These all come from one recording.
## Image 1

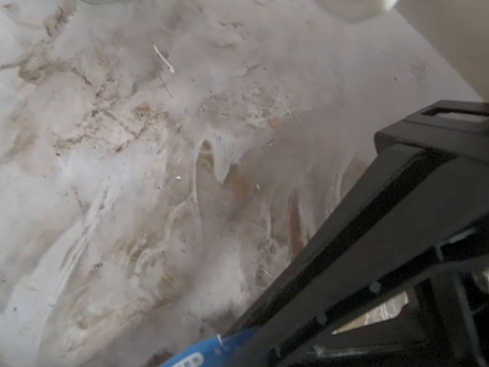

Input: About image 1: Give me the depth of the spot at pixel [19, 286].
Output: 13 cm
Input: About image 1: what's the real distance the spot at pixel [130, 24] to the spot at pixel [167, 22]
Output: 2 cm
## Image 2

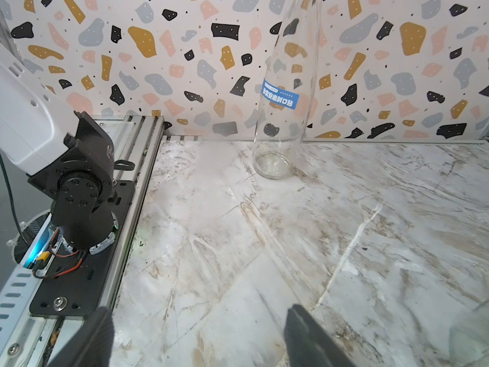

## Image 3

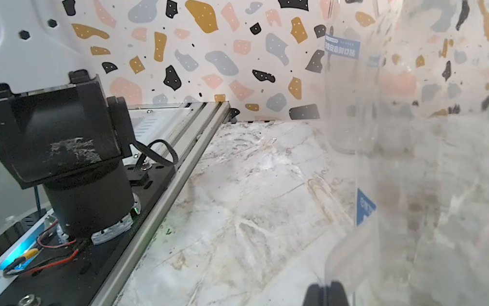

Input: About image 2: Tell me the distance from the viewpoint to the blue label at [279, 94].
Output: 36 cm
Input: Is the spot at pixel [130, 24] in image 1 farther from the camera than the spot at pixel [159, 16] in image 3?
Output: No
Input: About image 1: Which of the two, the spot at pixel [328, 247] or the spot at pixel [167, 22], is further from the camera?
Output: The spot at pixel [167, 22]
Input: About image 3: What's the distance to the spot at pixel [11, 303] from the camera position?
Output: 32 cm
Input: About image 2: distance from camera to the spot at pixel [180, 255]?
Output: 33 cm
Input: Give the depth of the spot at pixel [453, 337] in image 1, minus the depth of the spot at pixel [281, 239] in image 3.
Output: -21 cm
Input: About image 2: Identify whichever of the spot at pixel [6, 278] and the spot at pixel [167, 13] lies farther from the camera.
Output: The spot at pixel [167, 13]
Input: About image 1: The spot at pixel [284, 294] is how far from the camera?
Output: 12 cm
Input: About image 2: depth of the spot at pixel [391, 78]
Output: 57 cm
